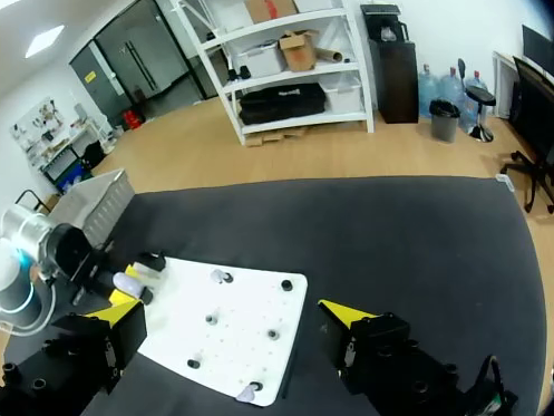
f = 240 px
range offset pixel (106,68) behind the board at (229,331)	2.87 m
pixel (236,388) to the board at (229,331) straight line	0.07 m
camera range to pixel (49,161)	2.74 m
